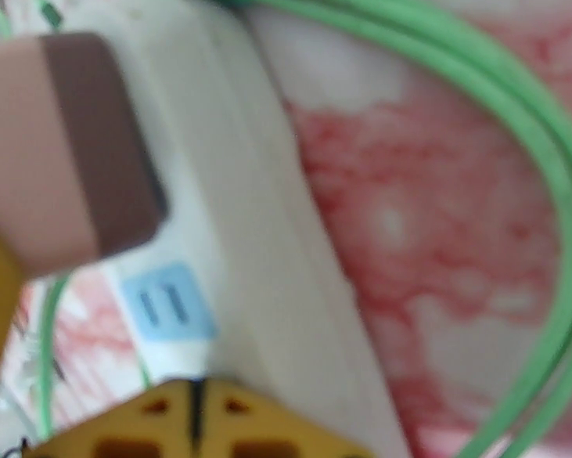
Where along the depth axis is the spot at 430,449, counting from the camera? 10.4 cm.
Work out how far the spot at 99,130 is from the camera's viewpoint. 8.1 cm.
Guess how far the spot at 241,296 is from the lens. 8.6 cm.
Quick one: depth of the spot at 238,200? 8.9 cm.
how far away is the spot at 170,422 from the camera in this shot 7.5 cm.
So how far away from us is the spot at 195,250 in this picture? 8.9 cm.
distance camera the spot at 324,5 8.1 cm.
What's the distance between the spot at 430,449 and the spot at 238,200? 7.0 cm.
